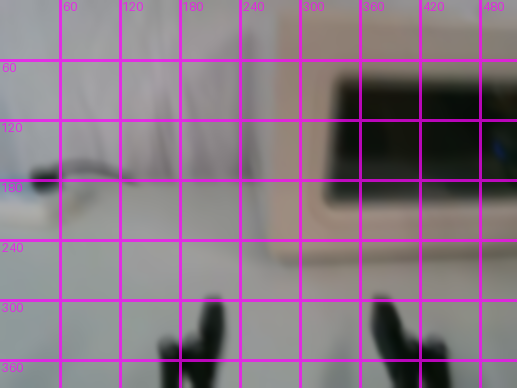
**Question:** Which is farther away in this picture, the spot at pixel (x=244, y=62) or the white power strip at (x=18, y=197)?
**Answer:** The spot at pixel (x=244, y=62).

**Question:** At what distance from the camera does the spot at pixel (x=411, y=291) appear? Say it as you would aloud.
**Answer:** Thirty-seven centimetres.

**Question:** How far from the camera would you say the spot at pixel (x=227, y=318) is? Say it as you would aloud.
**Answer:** Thirty-four centimetres.

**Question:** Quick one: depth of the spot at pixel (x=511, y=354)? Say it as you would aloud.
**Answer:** Twenty-nine centimetres.

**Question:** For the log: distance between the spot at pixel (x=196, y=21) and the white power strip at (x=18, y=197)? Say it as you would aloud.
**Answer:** Thirty-six centimetres.

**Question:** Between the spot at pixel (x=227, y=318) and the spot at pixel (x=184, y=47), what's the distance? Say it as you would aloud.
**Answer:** Forty-five centimetres.

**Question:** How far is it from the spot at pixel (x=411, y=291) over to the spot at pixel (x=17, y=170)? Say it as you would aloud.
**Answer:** Sixty-six centimetres.

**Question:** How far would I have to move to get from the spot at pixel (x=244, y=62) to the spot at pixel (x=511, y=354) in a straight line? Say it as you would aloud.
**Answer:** Fifty-three centimetres.

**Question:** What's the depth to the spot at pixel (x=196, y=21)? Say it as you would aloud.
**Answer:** Sixty centimetres.

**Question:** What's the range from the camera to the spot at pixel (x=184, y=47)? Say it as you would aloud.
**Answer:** Sixty-one centimetres.

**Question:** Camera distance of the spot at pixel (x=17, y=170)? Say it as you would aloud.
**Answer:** Sixty-seven centimetres.

